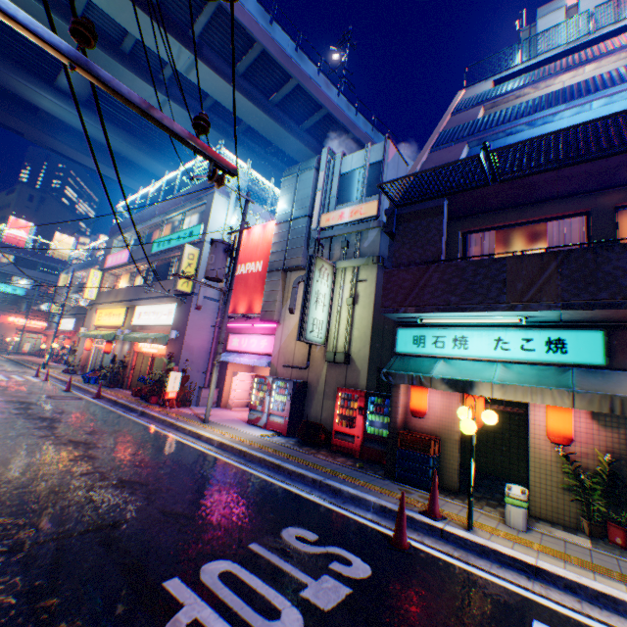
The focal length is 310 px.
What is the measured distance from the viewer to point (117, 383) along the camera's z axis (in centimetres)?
1964

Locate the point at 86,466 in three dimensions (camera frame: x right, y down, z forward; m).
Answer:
(-4.95, 3.35, 6.85)

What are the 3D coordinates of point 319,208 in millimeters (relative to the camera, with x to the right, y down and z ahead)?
(291, -4819, 14344)

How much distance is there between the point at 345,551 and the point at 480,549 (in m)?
2.35

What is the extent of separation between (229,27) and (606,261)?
88.3ft

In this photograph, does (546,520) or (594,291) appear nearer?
(594,291)

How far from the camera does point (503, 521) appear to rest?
6.30 m

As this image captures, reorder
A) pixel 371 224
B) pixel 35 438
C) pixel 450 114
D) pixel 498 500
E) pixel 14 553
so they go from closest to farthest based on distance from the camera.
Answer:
pixel 14 553 → pixel 498 500 → pixel 35 438 → pixel 371 224 → pixel 450 114

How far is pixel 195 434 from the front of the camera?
1068 centimetres

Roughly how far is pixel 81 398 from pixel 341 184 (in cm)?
1622

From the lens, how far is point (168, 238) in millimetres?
19859

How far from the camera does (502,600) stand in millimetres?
4176

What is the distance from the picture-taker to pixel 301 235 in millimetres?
14508

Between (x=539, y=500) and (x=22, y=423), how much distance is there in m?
14.1

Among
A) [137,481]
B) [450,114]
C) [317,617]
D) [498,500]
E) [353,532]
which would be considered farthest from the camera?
[450,114]

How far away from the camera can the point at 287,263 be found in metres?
14.7

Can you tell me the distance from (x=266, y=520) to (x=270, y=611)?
211 cm

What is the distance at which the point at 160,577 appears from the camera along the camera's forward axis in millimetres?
3752

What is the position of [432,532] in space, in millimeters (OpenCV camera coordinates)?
(2176, 4002, 5730)

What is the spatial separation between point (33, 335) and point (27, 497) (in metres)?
62.9

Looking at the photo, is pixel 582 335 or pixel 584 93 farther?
pixel 584 93

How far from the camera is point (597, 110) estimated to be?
8.59 metres
